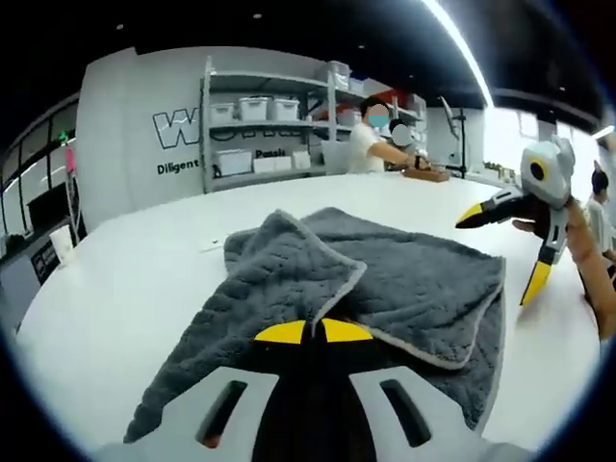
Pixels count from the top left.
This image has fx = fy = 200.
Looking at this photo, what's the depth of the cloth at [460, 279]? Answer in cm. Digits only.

17.5

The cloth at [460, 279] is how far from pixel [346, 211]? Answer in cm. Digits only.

32.1

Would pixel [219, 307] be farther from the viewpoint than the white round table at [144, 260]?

No

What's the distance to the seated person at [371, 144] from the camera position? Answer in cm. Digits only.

142.3

